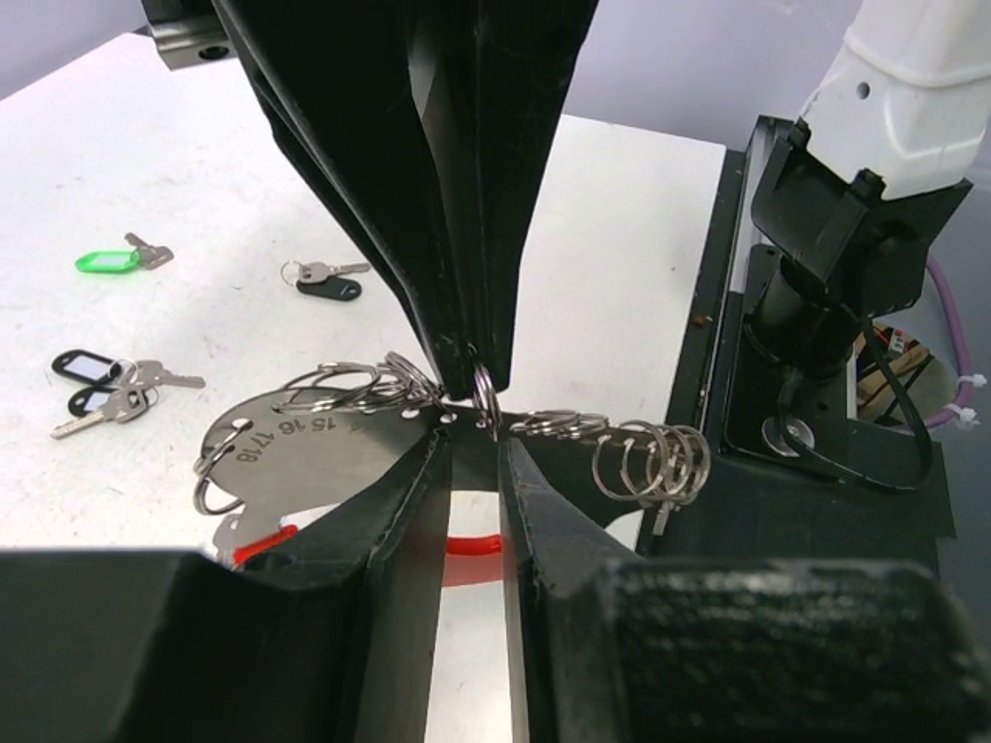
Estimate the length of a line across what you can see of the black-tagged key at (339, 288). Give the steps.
Actual size ~ 4.5 cm
Edges: (302, 281), (362, 293)
Apparent size = sqrt((362 - 302)**2 + (293 - 281)**2) = 61 px
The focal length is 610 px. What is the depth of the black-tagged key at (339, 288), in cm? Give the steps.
Depth = focal length * actual size / apparent size = 610 * 4.5 / 61 = 45.0 cm
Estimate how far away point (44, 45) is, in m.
0.644
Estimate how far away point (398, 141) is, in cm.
9.1
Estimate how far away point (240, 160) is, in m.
0.545
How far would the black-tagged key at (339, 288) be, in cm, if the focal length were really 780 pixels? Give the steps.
Depth = focal length * actual size / apparent size = 780 * 4.5 / 61 = 57.5 cm
